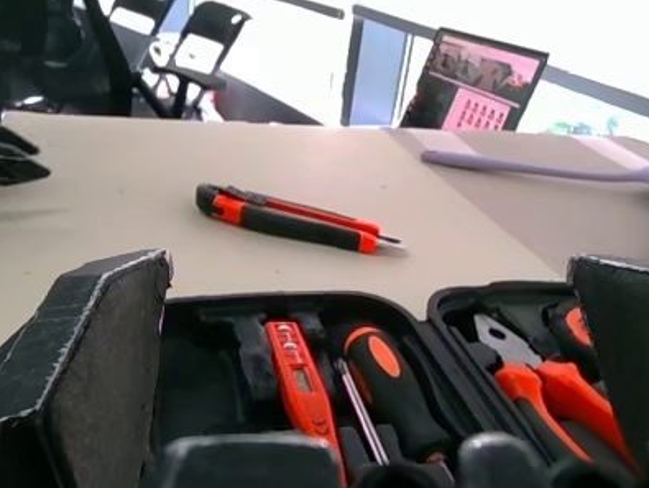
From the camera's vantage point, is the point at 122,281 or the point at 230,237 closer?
the point at 122,281

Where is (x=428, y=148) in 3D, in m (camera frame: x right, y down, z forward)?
(0.112, -0.102, 0.699)

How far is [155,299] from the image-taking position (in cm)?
9.8

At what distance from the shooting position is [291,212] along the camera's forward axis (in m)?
0.467

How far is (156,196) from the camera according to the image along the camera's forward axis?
0.490 meters

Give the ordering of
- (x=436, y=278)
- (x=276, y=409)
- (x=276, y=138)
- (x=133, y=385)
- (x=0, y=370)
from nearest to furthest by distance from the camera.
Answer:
(x=0, y=370) < (x=133, y=385) < (x=276, y=409) < (x=436, y=278) < (x=276, y=138)

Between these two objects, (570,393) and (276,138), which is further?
(276,138)

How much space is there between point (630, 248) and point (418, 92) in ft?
2.629

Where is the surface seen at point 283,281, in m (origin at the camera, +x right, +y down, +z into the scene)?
(-0.024, 0.023, 0.396)

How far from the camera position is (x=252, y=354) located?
290 millimetres

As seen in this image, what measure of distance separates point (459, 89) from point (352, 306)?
2.925ft

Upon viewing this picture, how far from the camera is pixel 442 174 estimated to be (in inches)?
24.51

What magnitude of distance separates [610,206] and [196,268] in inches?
15.85

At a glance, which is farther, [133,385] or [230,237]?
[230,237]

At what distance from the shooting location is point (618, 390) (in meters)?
0.089

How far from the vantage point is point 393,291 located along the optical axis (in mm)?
401

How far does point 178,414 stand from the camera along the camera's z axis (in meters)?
0.271

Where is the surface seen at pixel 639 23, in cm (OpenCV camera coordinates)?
(48.6, -33.9, 99.7)

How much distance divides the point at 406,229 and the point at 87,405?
0.435 m

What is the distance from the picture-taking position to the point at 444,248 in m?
0.465

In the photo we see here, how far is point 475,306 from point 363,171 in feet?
0.895

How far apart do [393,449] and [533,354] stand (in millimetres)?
99

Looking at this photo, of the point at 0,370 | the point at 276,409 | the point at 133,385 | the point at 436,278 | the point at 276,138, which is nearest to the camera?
the point at 0,370
